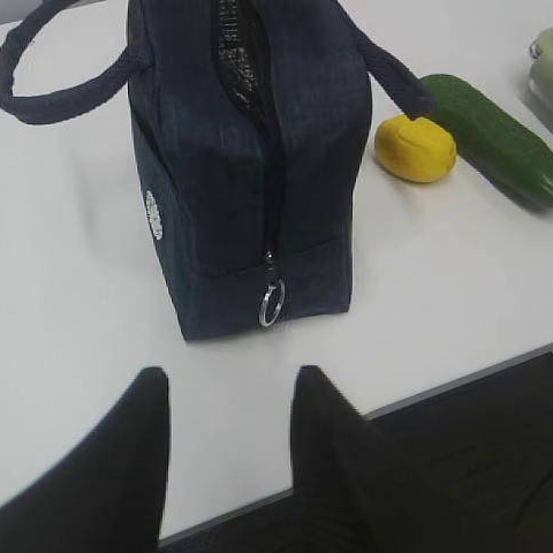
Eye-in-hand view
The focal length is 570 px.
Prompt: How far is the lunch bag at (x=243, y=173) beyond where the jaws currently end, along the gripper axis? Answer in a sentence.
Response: Looking down the gripper's axis, the fingertips are behind the lunch bag at (x=243, y=173) by 15.2 centimeters.

